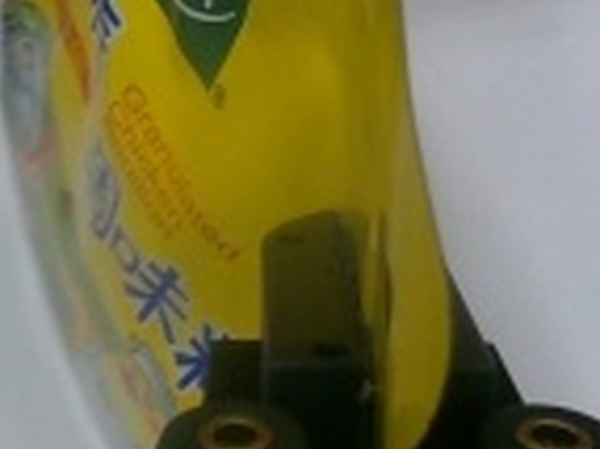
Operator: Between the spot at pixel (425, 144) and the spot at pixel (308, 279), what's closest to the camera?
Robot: The spot at pixel (308, 279).
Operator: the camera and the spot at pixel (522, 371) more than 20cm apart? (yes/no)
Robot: Yes.
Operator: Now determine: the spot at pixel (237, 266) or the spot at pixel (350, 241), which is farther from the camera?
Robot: The spot at pixel (237, 266).
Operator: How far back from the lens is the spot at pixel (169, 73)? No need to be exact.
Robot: 12cm.
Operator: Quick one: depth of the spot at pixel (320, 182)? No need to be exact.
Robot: 10cm.
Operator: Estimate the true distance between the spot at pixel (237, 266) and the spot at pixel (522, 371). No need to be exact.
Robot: 18cm.
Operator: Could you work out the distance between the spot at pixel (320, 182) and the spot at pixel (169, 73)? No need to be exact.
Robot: 3cm.
